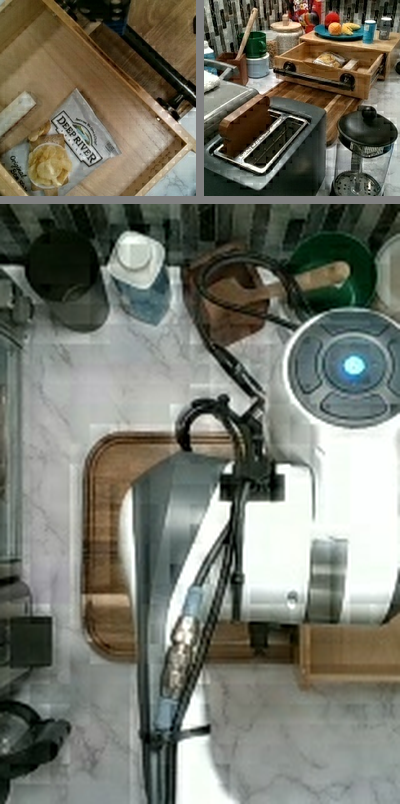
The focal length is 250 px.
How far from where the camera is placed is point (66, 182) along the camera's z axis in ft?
1.259

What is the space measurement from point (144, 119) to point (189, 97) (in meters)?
0.092

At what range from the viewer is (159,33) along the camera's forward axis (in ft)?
1.470

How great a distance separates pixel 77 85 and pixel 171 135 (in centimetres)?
18.4

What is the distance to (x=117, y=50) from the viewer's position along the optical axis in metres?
0.458

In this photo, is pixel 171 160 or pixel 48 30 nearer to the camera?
pixel 171 160

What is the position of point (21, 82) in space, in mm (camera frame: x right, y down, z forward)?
(-137, -29, 462)

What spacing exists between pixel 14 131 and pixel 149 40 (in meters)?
0.291

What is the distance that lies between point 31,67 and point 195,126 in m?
0.311

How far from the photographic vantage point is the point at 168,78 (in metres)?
0.372

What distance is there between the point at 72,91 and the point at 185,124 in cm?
20.9

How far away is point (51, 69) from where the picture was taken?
1.496ft

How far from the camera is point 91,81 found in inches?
17.52

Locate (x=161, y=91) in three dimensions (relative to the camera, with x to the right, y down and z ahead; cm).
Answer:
(11.2, -1.2, 43.9)

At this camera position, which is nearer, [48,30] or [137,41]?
[137,41]

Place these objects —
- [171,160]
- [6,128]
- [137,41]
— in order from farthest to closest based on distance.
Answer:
[6,128] > [137,41] > [171,160]

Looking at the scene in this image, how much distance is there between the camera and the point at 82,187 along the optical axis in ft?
1.413

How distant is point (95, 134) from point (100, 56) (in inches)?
5.09

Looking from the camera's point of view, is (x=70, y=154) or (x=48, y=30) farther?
(x=48, y=30)

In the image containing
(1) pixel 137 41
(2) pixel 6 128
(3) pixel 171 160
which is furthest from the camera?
(2) pixel 6 128

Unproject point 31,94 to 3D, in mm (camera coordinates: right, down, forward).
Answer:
(-119, -7, 457)

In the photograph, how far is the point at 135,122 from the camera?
428 mm

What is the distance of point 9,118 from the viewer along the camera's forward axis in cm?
42.3
